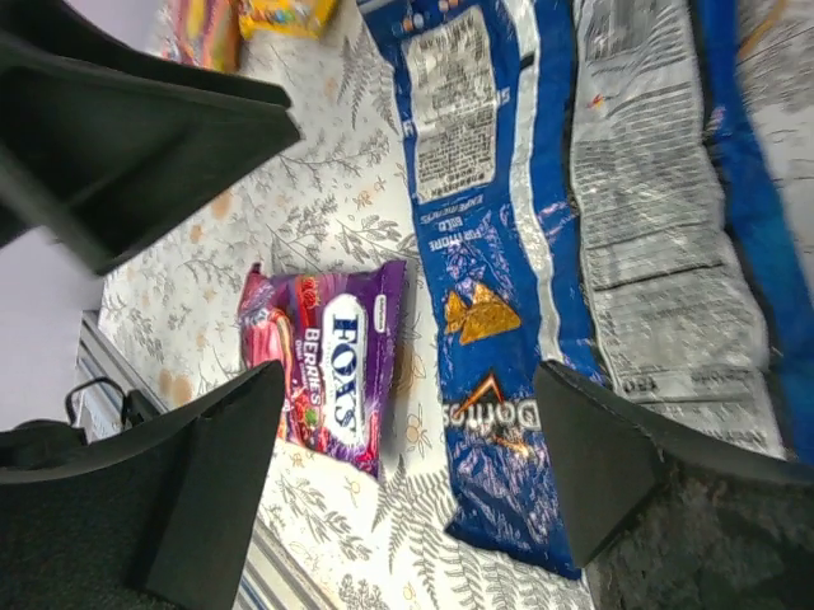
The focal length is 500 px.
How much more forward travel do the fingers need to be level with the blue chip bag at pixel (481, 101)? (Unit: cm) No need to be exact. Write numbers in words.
sixteen centimetres

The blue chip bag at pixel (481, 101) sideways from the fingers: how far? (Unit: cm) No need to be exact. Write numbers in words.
right: four centimetres

